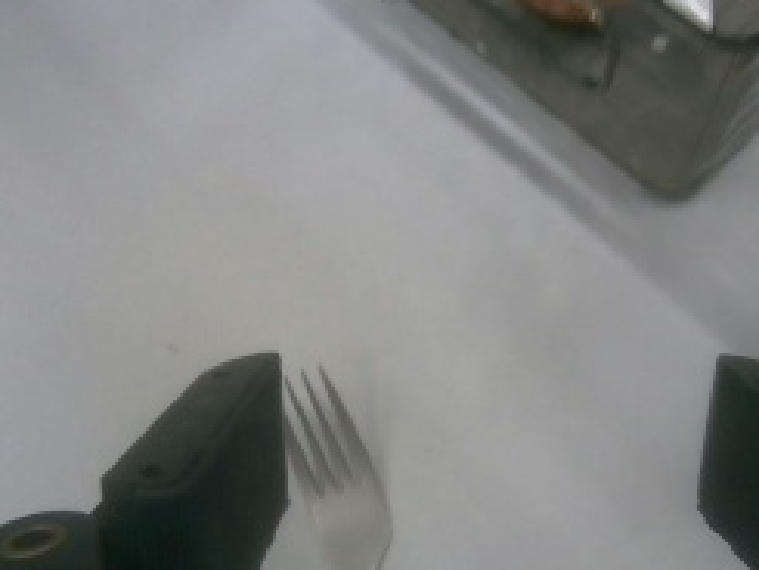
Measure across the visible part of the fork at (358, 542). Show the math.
Physical span ≈ 2.1 cm
Edge pixels: (328, 554), (391, 530)
Span in the image = √((391 − 328)² + (554 − 530)²) = 67 px
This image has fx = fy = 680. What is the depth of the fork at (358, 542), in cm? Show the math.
Depth = focal length × physical span / span in the image = 680 × 2.1 / 67 = 21.3 cm
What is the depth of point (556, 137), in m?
0.234
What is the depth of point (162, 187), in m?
0.251
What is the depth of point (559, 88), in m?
0.216
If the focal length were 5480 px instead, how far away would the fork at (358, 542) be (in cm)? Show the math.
Depth = focal length × physical span / span in the image = 5480 × 2.1 / 67 = 171.8 cm
